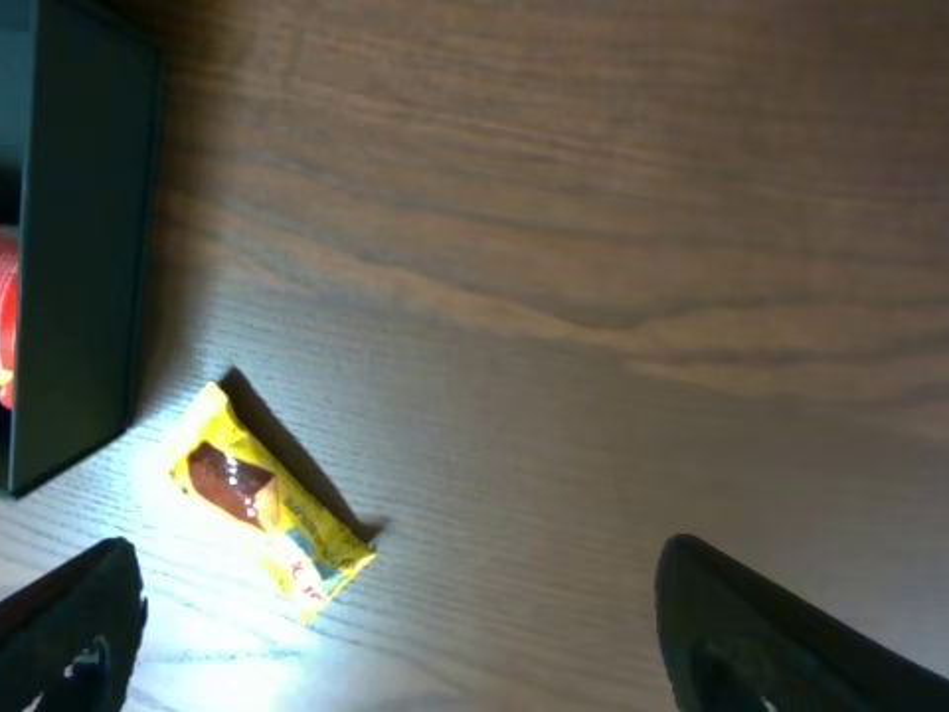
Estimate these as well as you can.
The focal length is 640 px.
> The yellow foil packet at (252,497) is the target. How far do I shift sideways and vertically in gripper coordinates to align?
Left by 6.3cm / down by 10.7cm
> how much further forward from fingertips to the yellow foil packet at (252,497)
About 16.2cm
